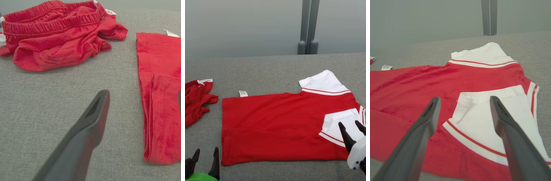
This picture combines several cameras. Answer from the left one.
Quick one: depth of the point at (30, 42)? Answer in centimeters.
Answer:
27.0 centimeters.
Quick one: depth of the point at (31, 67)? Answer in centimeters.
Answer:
27.0 centimeters.
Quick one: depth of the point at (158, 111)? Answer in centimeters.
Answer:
18.6 centimeters.
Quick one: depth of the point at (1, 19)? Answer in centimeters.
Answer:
27.7 centimeters.
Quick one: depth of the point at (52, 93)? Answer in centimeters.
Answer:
24.5 centimeters.
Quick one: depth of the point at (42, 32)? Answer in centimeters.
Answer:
26.7 centimeters.
